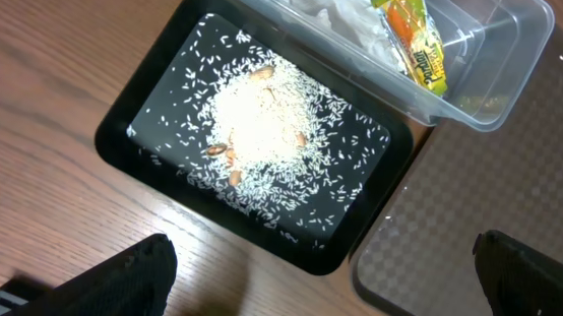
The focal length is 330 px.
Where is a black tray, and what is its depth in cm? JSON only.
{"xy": [151, 90], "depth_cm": 33.5}
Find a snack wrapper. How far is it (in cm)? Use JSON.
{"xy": [397, 2], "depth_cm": 33.0}
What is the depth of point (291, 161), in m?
0.365
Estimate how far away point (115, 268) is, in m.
0.071
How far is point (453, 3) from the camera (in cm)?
37.1
